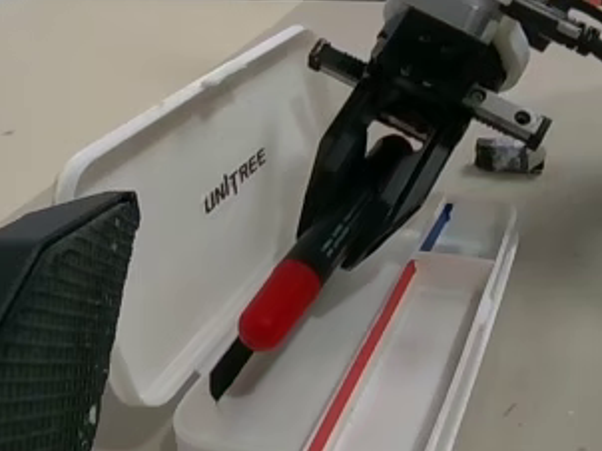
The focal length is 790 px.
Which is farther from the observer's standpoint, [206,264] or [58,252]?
[206,264]

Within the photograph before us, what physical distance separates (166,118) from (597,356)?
18.2 centimetres

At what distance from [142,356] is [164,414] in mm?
24

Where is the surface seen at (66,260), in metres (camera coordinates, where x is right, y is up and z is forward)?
(-0.024, -0.003, 0.082)

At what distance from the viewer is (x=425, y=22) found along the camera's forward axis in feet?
0.982

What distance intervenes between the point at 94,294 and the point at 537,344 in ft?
0.804

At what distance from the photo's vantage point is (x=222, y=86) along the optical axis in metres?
0.291

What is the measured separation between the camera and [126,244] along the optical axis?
10.4 cm

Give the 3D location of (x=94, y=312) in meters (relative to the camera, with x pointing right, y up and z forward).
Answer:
(-0.023, -0.010, 0.090)

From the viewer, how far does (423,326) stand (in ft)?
1.010

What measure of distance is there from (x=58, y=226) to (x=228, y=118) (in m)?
0.220

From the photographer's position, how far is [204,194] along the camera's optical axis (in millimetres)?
292

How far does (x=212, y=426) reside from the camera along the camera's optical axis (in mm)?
263

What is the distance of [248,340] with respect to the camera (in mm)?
276

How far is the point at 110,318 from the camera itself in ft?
0.319

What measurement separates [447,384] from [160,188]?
120mm

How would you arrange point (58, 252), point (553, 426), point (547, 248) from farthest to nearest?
point (547, 248), point (553, 426), point (58, 252)

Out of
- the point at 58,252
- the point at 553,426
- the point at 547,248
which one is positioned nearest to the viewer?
the point at 58,252

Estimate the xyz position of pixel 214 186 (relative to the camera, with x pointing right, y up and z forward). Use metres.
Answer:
(-0.032, 0.015, 0.298)

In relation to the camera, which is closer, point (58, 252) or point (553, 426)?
point (58, 252)

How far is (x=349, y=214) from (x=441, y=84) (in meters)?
0.063

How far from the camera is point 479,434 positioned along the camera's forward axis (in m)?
0.261
